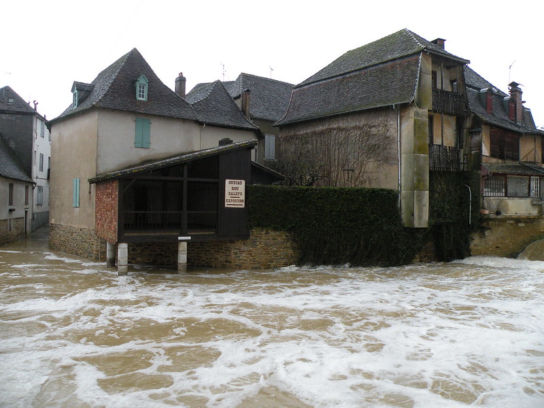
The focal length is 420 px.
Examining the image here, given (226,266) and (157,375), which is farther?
(226,266)

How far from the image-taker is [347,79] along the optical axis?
20281 mm

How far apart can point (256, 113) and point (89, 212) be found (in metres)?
10.5

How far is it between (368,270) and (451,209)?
18.4 feet

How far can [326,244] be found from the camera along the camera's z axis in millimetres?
16188

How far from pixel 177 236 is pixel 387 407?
9600 millimetres

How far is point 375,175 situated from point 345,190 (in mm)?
2612

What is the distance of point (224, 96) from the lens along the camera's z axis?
21.5 m

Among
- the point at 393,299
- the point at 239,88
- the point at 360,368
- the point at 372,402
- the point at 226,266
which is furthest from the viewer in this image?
the point at 239,88

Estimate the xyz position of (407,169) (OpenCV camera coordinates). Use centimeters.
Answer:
(546, -138, 1698)

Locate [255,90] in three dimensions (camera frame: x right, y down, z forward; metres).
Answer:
(-0.99, -6.73, 25.08)

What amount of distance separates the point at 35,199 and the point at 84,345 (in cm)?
2268

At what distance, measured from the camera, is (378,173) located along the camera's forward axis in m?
18.2

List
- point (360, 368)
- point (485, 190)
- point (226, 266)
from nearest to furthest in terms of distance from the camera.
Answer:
point (360, 368) < point (226, 266) < point (485, 190)

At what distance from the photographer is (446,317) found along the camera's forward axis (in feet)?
32.4

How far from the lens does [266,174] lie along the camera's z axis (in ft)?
61.9

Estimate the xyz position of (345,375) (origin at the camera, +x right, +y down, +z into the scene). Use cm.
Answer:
(117, 272, 668)

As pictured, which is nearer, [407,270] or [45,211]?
[407,270]

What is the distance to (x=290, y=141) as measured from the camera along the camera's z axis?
22297 millimetres

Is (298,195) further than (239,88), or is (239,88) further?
(239,88)

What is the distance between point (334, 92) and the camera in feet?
67.4

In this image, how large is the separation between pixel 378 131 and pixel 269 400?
557 inches

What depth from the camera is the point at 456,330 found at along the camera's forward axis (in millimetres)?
8984
